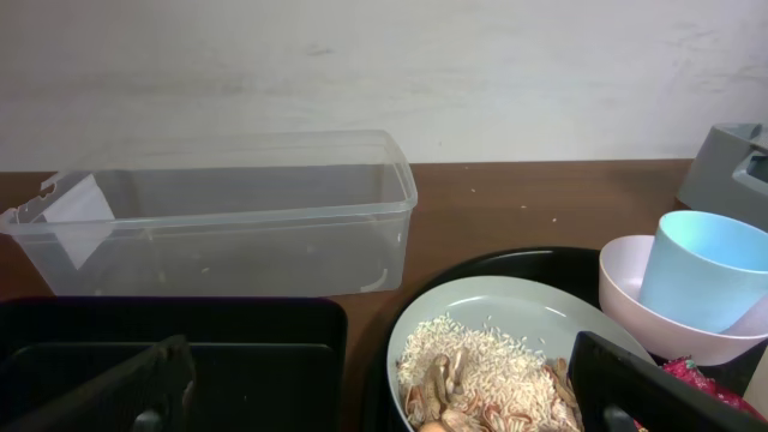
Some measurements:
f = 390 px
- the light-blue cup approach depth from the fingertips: 15 cm
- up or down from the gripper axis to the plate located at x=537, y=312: down
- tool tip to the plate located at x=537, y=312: 28 cm
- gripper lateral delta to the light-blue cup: right: 22 cm
